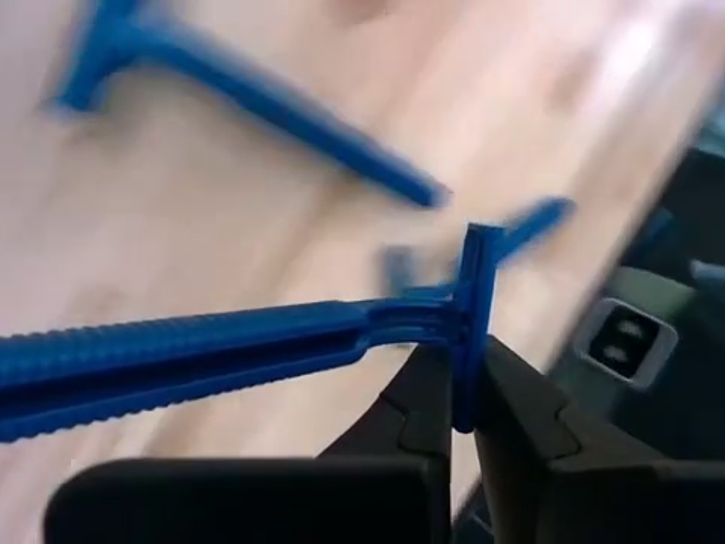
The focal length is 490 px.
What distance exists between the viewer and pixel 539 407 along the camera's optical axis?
0.07 m

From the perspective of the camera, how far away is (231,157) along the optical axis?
13.0cm

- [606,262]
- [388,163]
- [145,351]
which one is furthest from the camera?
[606,262]

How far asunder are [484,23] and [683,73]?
7.58 inches

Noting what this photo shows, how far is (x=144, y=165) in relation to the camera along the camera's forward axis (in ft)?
0.39

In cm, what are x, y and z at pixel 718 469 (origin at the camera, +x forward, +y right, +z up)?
(3.3, 2.6, -1.5)

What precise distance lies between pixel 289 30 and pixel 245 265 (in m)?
0.06

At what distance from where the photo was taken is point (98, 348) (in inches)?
2.61

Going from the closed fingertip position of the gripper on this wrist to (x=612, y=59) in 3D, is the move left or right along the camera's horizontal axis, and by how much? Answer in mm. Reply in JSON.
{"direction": "right", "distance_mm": 98}

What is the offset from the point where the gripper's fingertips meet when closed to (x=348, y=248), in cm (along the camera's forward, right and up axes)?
(5.8, -2.6, 2.8)

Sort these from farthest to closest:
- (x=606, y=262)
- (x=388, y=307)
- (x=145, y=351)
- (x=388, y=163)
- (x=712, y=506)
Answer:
(x=606, y=262) → (x=388, y=163) → (x=388, y=307) → (x=145, y=351) → (x=712, y=506)

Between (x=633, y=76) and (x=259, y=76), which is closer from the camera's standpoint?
(x=259, y=76)

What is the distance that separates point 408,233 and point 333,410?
7.5cm

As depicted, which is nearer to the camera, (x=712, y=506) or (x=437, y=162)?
(x=712, y=506)

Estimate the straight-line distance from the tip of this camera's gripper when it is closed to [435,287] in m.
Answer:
0.10

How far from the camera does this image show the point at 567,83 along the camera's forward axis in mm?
206

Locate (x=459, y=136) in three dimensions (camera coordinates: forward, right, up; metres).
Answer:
(0.178, 0.036, 0.050)

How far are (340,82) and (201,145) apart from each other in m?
0.04

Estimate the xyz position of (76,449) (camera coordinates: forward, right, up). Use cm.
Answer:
(13.5, -7.5, -4.7)

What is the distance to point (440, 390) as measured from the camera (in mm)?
76

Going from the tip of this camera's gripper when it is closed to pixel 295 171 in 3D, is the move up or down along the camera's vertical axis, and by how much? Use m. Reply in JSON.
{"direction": "up", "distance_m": 0.049}

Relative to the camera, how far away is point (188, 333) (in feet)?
0.24

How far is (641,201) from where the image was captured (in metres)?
0.31

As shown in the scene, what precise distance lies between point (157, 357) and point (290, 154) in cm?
8.2

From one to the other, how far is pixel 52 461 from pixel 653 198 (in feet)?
1.15

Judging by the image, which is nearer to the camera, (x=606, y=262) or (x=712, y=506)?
(x=712, y=506)

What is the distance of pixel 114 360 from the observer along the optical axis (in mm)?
67
